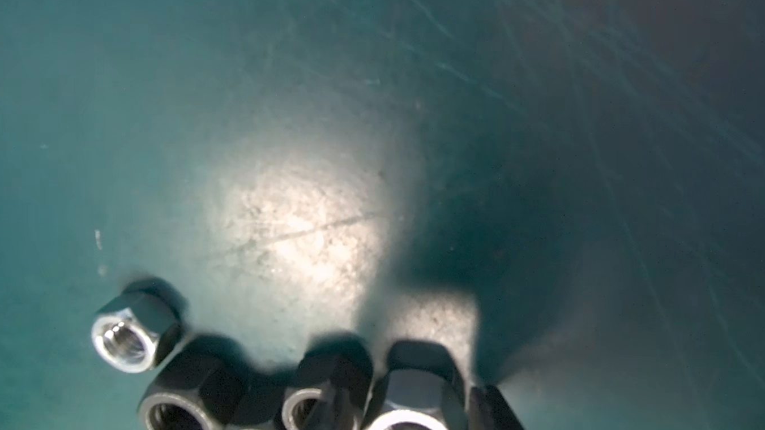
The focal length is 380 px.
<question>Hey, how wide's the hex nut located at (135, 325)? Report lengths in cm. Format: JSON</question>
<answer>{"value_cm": 2.0}</answer>
